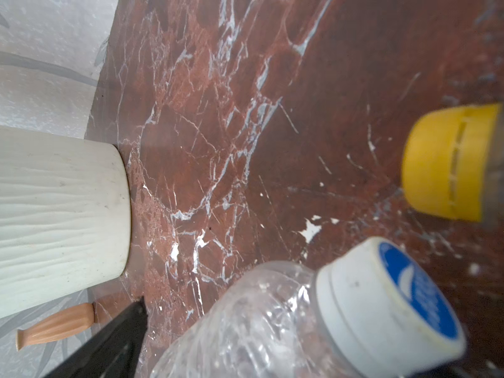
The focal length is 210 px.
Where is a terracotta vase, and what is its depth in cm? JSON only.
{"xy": [71, 320], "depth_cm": 48.1}
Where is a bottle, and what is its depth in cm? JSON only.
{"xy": [481, 155], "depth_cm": 4.9}
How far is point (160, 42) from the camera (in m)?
0.228
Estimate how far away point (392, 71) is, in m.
0.086
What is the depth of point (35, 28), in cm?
34.7
